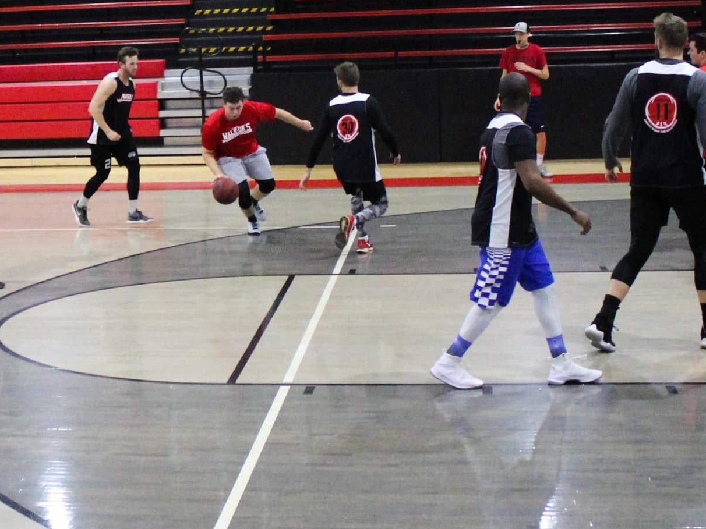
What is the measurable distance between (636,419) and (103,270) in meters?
5.01

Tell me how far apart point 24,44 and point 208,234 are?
964cm

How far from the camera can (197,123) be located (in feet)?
60.1

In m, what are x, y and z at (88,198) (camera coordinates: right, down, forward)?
(-2.49, -0.62, 11.82)

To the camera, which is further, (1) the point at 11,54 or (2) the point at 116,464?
(1) the point at 11,54

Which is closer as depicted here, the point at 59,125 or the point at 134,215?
the point at 134,215

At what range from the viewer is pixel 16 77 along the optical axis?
19.0 metres

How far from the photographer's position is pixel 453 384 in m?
6.52

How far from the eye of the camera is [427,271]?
9498mm

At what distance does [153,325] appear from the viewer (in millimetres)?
7977

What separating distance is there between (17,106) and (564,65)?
7918 mm

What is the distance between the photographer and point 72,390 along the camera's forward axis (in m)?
6.60

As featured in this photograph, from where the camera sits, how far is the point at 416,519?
4850 mm

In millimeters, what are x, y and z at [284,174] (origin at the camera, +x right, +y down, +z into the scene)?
(-849, -1112, 15715)

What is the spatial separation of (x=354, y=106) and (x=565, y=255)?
1993mm

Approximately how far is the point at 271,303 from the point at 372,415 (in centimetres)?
255

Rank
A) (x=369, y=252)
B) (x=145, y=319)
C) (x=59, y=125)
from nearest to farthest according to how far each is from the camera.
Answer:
(x=145, y=319)
(x=369, y=252)
(x=59, y=125)

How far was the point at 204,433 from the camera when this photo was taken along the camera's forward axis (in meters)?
5.90

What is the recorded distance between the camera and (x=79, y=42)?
1938 cm

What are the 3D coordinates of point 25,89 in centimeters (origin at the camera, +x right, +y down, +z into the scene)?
(-485, -259, 1841)

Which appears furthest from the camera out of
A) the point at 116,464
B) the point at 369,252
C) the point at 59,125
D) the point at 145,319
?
the point at 59,125

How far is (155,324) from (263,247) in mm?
2743

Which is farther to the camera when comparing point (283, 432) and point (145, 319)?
point (145, 319)
